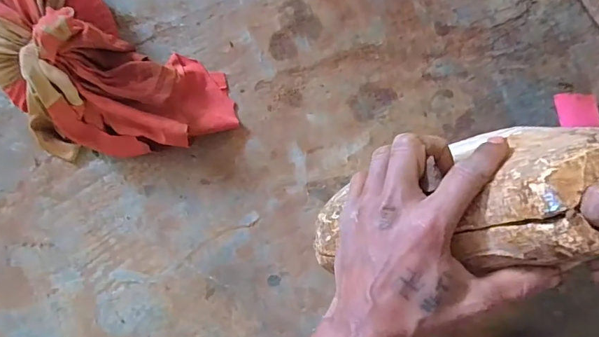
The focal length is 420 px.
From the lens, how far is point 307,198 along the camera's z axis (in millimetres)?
496

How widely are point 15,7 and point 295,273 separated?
409 millimetres

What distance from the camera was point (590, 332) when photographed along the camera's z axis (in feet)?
1.637

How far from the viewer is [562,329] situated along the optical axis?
0.501 metres

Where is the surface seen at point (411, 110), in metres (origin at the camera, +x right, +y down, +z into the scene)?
(0.132, -0.069, 0.517)

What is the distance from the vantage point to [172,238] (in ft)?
1.579

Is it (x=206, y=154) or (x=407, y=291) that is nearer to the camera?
(x=407, y=291)

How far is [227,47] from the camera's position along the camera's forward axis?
20.12 inches

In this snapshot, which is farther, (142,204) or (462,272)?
(142,204)

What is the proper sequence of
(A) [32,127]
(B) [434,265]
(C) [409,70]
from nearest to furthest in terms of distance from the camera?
(B) [434,265], (A) [32,127], (C) [409,70]

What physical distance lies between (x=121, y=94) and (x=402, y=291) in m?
0.344

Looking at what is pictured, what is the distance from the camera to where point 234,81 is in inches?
19.97

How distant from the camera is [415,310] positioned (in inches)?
10.68

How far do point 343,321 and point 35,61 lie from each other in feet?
1.255

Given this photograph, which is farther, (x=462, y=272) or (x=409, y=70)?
(x=409, y=70)

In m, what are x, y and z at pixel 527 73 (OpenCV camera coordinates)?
(0.275, -0.114, 0.537)

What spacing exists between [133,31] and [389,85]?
31.1cm

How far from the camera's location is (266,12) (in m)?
0.516

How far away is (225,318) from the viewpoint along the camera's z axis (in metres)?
0.474

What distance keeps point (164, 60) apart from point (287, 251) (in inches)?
10.54

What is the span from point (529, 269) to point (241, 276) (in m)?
0.299

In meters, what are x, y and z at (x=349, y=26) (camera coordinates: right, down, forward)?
(0.059, -0.171, 0.526)

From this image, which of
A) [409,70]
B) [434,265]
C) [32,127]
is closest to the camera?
[434,265]
